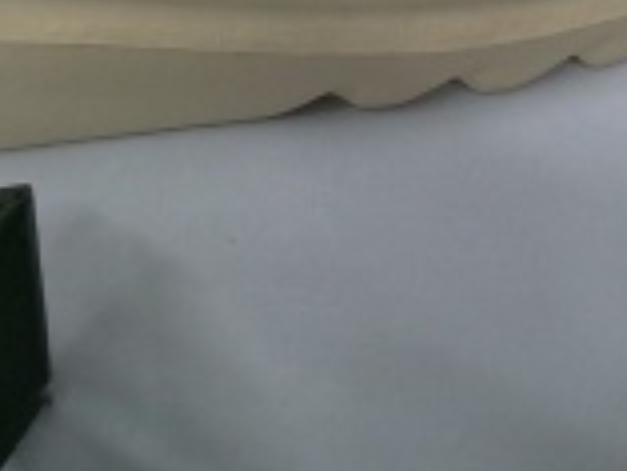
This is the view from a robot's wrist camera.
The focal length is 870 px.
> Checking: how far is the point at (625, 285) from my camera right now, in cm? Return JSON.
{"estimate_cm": 12.2}
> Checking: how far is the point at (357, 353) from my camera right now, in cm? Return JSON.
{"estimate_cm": 12.2}
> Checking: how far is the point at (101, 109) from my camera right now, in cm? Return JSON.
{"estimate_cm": 12.7}
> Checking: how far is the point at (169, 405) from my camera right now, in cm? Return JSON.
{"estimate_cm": 12.2}
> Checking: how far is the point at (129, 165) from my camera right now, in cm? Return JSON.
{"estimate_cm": 13.6}
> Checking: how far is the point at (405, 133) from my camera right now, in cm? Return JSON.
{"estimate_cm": 13.4}
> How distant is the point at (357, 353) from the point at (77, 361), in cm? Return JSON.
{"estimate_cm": 3.9}
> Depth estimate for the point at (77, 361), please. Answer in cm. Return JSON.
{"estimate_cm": 12.5}
